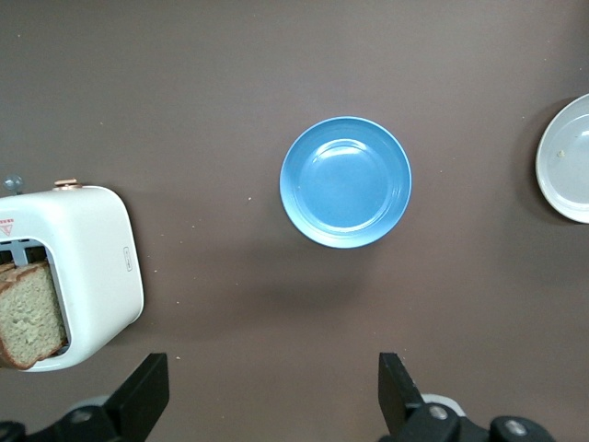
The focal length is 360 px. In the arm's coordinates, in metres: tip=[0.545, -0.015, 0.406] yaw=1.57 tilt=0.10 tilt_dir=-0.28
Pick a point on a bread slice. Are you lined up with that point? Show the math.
Bread slice: at (31, 321)
Going straight down, the gripper lands at: (298, 217)
Error right in the picture: about -0.303 m
Error up in the picture: about -0.086 m
Picture right, in the arm's axes = (cos(yaw), sin(yaw)) = (cos(1.57), sin(1.57)) = (0.001, 1.000)
Picture up, in the arm's axes = (-sin(yaw), cos(yaw)) = (-1.000, 0.001)
Move = error right * picture right + error up * picture up = -0.303 * (0.001, 1.000) + (-0.086) * (-1.000, 0.001) = (0.086, -0.303) m
New position = tip + move = (0.545, -0.015) + (0.086, -0.303) = (0.631, -0.318) m
Distance to move = sqrt(0.086^2 + (-0.303)^2) = 0.315 m
Lined up (within 0.02 m)? 0.315 >= 0.02, so no
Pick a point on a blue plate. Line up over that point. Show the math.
Blue plate: at (346, 170)
Going straight down, the gripper lands at: (298, 217)
Error right in the picture: about 0.077 m
Error up in the picture: about 0.068 m
Picture right, in the arm's axes = (cos(yaw), sin(yaw)) = (cos(1.57), sin(1.57)) = (0.001, 1.000)
Picture up, in the arm's axes = (-sin(yaw), cos(yaw)) = (-1.000, 0.001)
Move = error right * picture right + error up * picture up = 0.077 * (0.001, 1.000) + 0.068 * (-1.000, 0.001) = (-0.068, 0.077) m
New position = tip + move = (0.545, -0.015) + (-0.068, 0.077) = (0.477, 0.062) m
Distance to move = sqrt((-0.068)^2 + 0.077^2) = 0.103 m
Lined up before the move (within 0.02 m)? 0.103 >= 0.02, so no
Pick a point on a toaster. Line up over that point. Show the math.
Toaster: at (75, 226)
Going straight down, the gripper lands at: (298, 217)
Error right in the picture: about -0.272 m
Error up in the picture: about 0.015 m (measured parallel to the ground, though from here the point appears below the landing spot)
Picture right, in the arm's axes = (cos(yaw), sin(yaw)) = (cos(1.57), sin(1.57)) = (0.001, 1.000)
Picture up, in the arm's axes = (-sin(yaw), cos(yaw)) = (-1.000, 0.001)
Move = error right * picture right + error up * picture up = -0.272 * (0.001, 1.000) + 0.015 * (-1.000, 0.001) = (-0.015, -0.272) m
New position = tip + move = (0.545, -0.015) + (-0.015, -0.272) = (0.530, -0.287) m
Distance to move = sqrt((-0.015)^2 + (-0.272)^2) = 0.272 m
Lined up before the move (within 0.02 m)? 0.272 >= 0.02, so no
